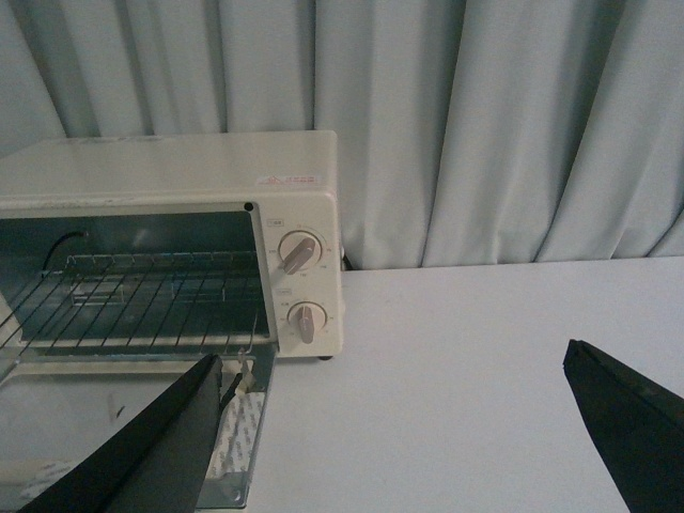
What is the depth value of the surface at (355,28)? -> 0.439 meters or so.
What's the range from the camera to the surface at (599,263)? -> 0.613 meters from the camera.
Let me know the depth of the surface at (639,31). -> Approximately 0.431 meters.
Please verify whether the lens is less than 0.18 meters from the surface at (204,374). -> Yes.
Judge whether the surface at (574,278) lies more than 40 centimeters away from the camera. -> Yes.
